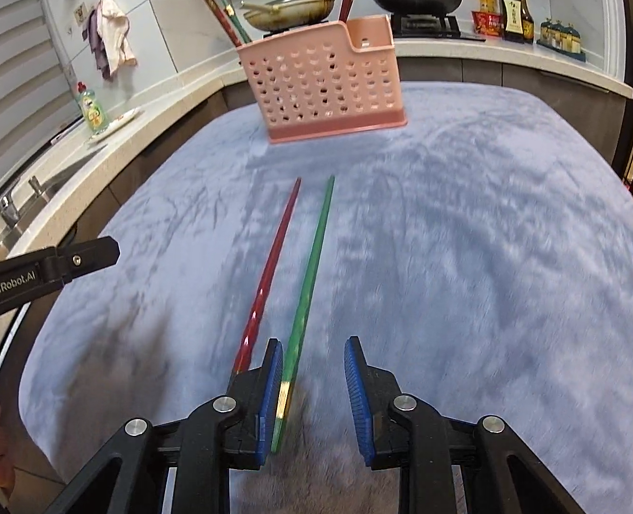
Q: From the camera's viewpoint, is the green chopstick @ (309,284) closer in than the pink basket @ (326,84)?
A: yes
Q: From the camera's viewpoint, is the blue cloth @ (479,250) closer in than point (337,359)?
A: no
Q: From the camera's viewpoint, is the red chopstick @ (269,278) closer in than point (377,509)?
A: no
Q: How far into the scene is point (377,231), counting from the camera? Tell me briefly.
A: Point (377,231) lies at roughly 21.6 cm from the camera.
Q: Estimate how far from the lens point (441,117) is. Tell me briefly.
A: The distance from the camera to point (441,117) is 33.8 cm.
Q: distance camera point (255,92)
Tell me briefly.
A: Point (255,92) sits 33.1 cm from the camera.
